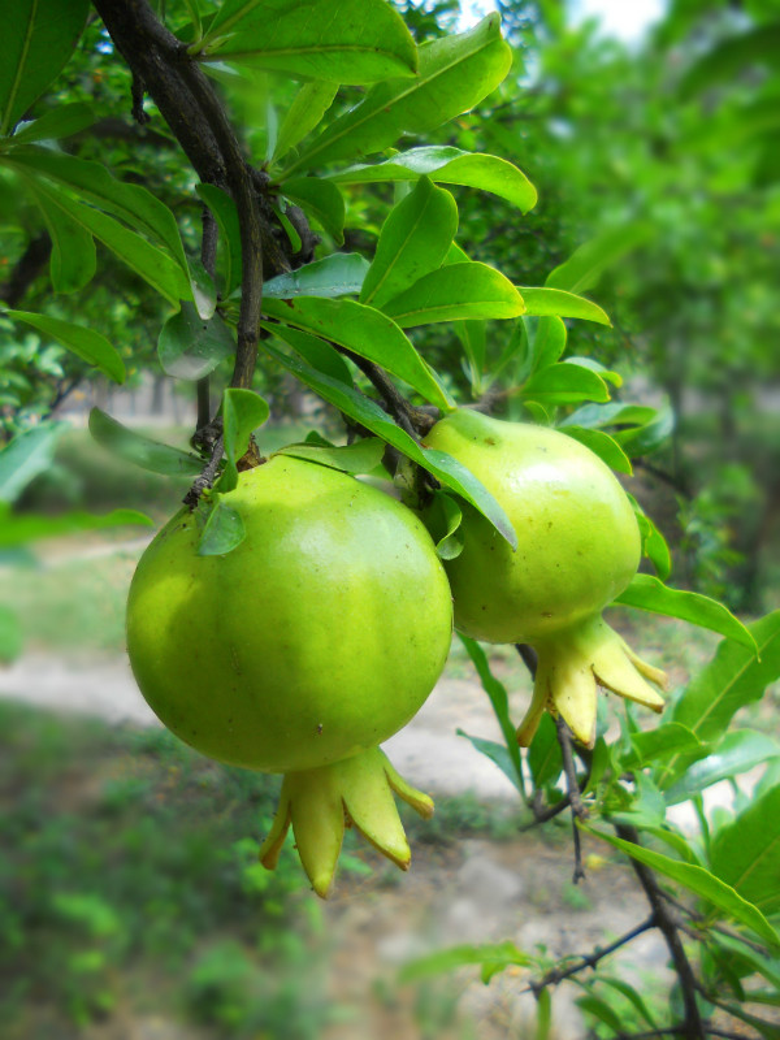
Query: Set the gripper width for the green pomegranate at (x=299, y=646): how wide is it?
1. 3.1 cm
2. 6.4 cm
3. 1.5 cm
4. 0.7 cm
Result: 2. 6.4 cm
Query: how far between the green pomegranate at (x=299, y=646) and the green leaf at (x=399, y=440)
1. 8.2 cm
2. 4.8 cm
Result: 2. 4.8 cm
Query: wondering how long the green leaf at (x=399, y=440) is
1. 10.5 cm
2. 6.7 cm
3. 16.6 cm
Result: 2. 6.7 cm
